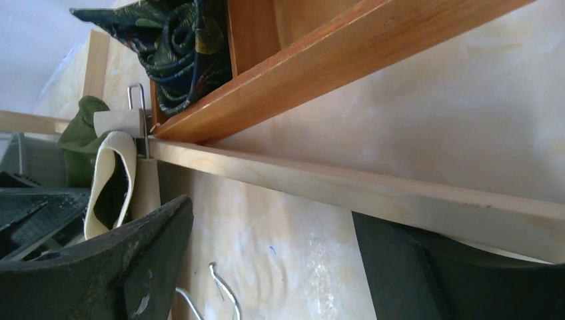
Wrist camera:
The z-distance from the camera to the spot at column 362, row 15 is 11.2 centimeters.
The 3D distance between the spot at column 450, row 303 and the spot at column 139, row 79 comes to 35.9 centimeters.
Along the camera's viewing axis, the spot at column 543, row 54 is 11.1 centimeters out.
